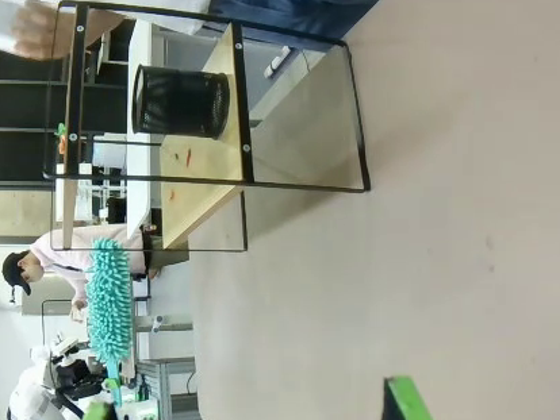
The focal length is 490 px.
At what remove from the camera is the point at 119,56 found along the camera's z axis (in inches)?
243.43

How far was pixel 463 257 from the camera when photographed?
0.43 meters

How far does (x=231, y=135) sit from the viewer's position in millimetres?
532

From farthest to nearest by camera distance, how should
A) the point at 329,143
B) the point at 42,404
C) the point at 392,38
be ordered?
the point at 42,404 > the point at 329,143 > the point at 392,38

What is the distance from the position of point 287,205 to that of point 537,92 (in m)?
0.47

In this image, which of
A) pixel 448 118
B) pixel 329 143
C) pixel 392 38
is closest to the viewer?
pixel 448 118

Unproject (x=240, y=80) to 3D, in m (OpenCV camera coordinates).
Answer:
(-0.042, -0.144, 0.524)

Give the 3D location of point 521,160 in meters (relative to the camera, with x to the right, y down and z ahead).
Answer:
(0.202, -0.044, 0.372)

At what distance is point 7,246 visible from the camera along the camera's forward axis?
5.31 m

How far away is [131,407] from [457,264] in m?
2.43

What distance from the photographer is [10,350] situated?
5107mm

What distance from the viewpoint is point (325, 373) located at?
64.2 cm

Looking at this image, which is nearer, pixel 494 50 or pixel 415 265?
pixel 494 50

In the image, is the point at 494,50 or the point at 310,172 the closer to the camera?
the point at 494,50

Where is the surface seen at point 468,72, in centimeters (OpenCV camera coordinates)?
(18.0, -13.2, 42.8)

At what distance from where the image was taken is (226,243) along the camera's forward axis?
1013mm

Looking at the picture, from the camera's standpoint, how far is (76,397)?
3.526ft

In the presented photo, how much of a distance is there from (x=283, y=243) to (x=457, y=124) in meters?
0.40

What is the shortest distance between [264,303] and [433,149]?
46.4 centimetres

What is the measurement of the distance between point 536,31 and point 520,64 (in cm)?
3.3

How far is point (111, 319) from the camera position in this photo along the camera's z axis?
983 millimetres

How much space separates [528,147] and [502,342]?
16.5cm

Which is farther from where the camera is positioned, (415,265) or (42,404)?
(42,404)
